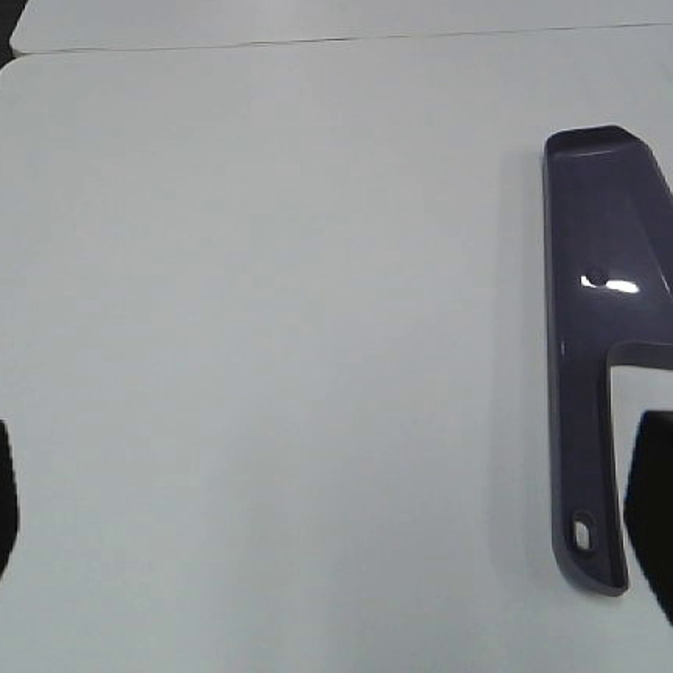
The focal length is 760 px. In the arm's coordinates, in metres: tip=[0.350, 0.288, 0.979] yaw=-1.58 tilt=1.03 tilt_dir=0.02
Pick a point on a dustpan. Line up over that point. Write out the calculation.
Dustpan: pixel (620, 260)
Spot straight below the gripper: below the image
Offset right in the image ≈ 0.178 m
Offset up in the image ≈ 0.248 m
Image right, in the arm's axes = (cos(yaw), sin(yaw)) = (cos(-1.58), sin(-1.58)) = (-0.009, -1.000)
Image up, in the arm's axes = (-sin(yaw), cos(yaw)) = (1.000, -0.009)
Move = offset right × image right + offset up × image up = 0.178 × (-0.009, -1.000) + 0.248 × (1.000, -0.009) = (0.246, -0.180) m
Goal = tip + move = (0.350, 0.288) + (0.246, -0.180) = (0.596, 0.108) m
Length of the move = √(0.246² + (-0.180)²) = 0.305 m
Lined up already (within 0.02 m)? 0.305 ≥ 0.02, so no
